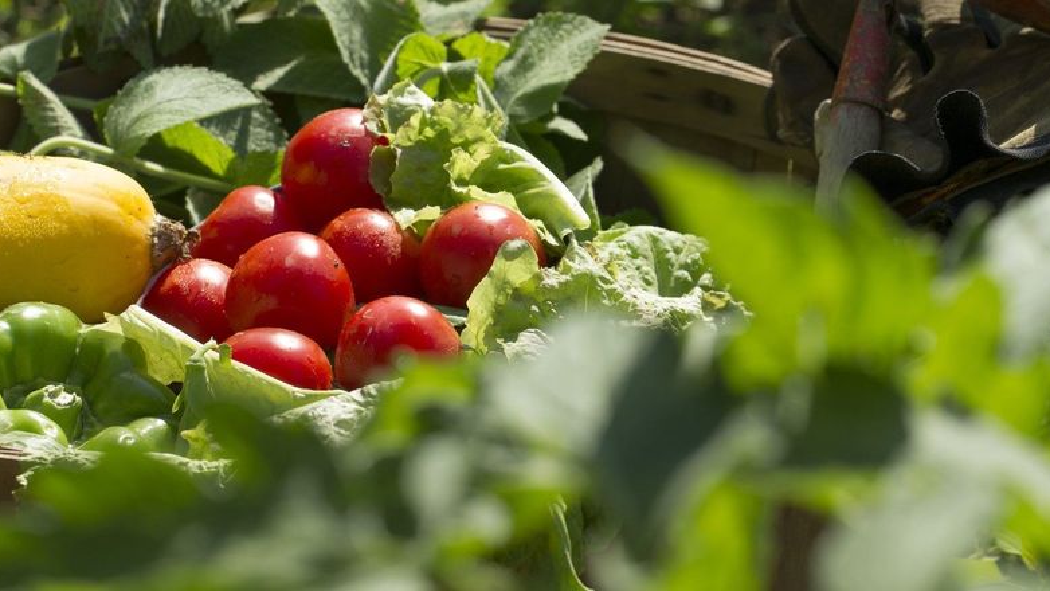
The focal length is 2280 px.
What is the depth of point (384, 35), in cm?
117.4
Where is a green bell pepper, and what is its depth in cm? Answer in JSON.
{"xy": [26, 368], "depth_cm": 91.7}
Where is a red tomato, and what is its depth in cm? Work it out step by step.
Location: (290, 286)
Edges: (230, 282), (351, 293)
Size in the image = √((351 − 230)² + (293 − 282)²) = 121 px
True size ≈ 5.1 cm
Depth = focal length × true size ÷ size in the image = 2280 × 5.1 ÷ 121 = 96.1 cm
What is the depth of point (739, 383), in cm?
47.7
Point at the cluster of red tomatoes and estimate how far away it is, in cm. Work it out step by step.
Location: (329, 266)
Edges: (142, 298), (539, 239)
Size in the image = √((539 − 142)² + (298 − 239)²) = 401 px
True size ≈ 17.0 cm
Depth = focal length × true size ÷ size in the image = 2280 × 17.0 ÷ 401 = 96.7 cm
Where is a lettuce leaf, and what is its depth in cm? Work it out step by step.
Location: (595, 285)
Edges: (470, 304), (709, 270)
Size in the image = √((709 − 470)² + (304 − 270)²) = 241 px
True size ≈ 9.6 cm
Depth = focal length × true size ÷ size in the image = 2280 × 9.6 ÷ 241 = 90.8 cm
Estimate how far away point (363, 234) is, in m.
0.989
